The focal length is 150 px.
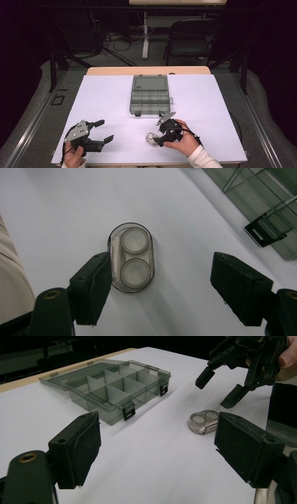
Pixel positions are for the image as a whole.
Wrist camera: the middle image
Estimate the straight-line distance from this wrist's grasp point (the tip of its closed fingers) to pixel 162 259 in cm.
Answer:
3.9

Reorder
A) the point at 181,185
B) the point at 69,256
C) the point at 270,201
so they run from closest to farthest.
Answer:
the point at 270,201 → the point at 69,256 → the point at 181,185

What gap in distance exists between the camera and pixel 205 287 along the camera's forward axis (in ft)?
0.47

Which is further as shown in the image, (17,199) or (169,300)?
(17,199)

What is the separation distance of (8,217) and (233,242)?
0.24 m

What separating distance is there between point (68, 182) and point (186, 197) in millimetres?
139

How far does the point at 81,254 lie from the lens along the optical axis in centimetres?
15.3

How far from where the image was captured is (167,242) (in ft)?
0.51

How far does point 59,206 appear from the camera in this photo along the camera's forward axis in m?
0.17

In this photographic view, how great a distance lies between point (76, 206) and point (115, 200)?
0.04 m

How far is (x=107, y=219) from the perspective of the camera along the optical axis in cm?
16.4

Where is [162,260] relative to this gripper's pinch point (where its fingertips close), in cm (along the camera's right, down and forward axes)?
(0.6, 0.2, 3.9)

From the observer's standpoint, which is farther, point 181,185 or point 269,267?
point 181,185

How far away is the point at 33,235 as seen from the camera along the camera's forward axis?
159mm

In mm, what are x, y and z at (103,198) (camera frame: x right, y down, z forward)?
(-50, -60, 172)

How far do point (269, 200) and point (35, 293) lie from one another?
226mm

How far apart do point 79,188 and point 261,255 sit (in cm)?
20.9

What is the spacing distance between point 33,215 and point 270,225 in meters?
0.24

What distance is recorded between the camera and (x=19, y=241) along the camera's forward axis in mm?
158

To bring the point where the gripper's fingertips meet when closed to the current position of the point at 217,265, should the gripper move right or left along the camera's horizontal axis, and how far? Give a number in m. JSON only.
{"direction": "right", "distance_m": 0.028}

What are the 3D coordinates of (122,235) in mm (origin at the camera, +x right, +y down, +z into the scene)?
(-24, -15, 141)

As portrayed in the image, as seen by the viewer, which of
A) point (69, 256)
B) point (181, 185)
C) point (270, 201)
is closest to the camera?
point (270, 201)

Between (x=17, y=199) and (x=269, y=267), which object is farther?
(x=17, y=199)

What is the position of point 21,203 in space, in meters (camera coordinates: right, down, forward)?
(-0.143, -0.054, 0.170)

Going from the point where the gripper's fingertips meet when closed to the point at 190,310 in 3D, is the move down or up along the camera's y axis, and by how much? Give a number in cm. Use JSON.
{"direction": "down", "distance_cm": 4.7}

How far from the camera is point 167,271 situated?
0.15m

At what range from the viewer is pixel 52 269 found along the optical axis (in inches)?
5.88
